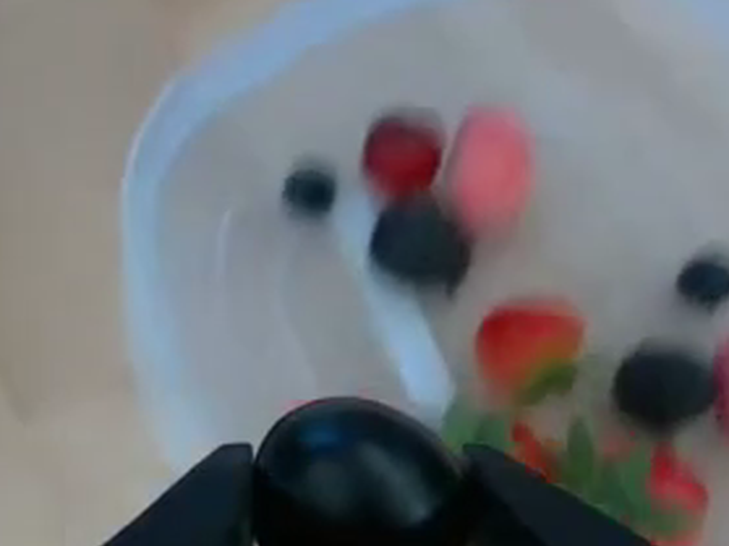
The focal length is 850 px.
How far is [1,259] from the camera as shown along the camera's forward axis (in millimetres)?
247

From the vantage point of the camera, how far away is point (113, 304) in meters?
0.241

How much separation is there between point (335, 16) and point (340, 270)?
8.6cm

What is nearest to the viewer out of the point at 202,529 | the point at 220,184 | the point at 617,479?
the point at 202,529

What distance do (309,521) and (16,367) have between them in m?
0.173

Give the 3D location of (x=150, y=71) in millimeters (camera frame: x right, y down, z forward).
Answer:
(-69, -64, 269)

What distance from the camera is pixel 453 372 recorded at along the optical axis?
231mm

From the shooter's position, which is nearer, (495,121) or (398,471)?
(398,471)

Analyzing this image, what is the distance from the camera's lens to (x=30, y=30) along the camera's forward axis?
0.276 meters

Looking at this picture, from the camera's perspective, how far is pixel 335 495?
3.50 inches

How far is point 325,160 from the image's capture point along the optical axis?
25.6cm

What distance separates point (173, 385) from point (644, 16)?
18.2 centimetres

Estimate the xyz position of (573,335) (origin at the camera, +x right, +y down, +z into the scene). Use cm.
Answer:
(5.4, 1.7, 22.8)

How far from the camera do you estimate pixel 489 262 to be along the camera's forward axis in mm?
244

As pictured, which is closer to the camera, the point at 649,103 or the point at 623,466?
the point at 623,466

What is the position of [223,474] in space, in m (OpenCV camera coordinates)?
(-0.016, 0.022, 0.091)

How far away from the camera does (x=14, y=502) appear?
21.9 centimetres

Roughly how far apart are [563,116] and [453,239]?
55mm

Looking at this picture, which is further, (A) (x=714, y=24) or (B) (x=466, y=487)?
(A) (x=714, y=24)

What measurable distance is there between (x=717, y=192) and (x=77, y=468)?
19.7 cm

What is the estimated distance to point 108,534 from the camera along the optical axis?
0.216 metres

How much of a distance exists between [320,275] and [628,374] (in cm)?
8.7

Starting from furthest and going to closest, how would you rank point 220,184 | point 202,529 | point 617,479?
point 220,184
point 617,479
point 202,529
